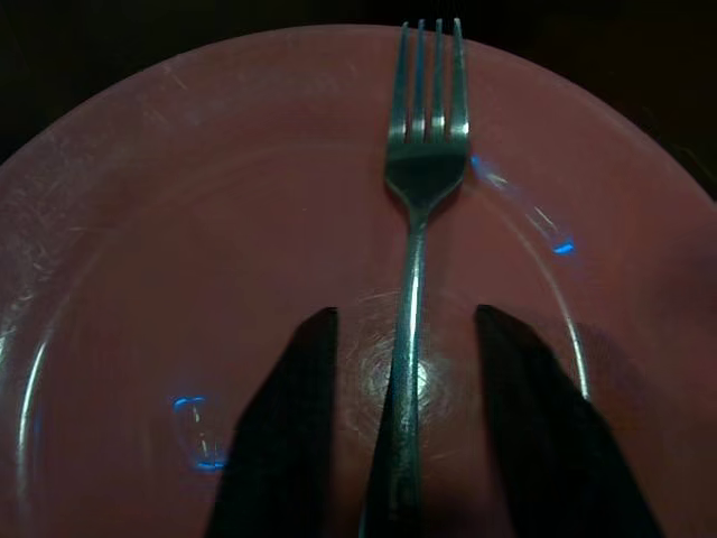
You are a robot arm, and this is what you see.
Input: Determine whether the point at (x=277, y=258) is positioned at a distance of less than 10 in from the camera.
Output: yes
Input: The point at (x=277, y=258) and the point at (x=84, y=362): distance? A rough figure will do.
Output: 2 in
Input: please estimate depth for the point at (x=114, y=192)
A rough figure will do.
Output: 5 in
Input: I'd like the distance from the camera to the point at (x=338, y=298). A rough figure will do.
Output: 5 in
Input: The point at (x=114, y=192) from the point at (x=216, y=154), distance? A rough figure will do.
Output: 1 in
